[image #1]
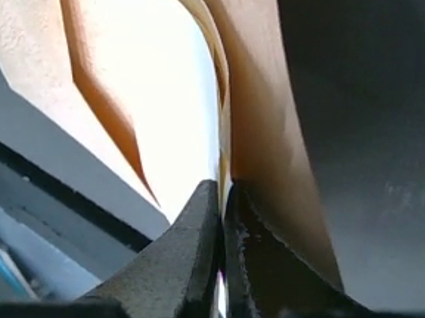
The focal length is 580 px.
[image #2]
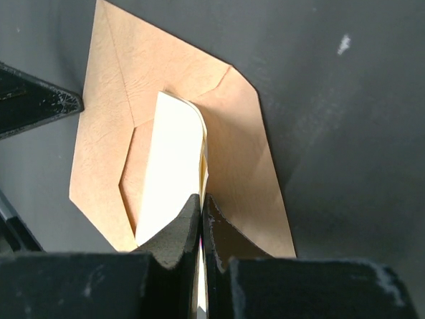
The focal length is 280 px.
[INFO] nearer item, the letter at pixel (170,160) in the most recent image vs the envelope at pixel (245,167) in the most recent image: envelope
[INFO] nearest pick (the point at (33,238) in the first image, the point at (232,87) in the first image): point at (232,87) in the first image
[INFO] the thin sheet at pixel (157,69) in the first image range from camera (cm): 16.2
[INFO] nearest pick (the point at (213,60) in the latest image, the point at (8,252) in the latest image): point at (213,60) in the latest image
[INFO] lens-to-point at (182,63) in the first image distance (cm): 14.8
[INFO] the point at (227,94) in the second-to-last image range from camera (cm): 13.6
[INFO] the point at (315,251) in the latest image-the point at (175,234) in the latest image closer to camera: point at (175,234) in the latest image
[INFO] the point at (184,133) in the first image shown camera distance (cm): 17.2
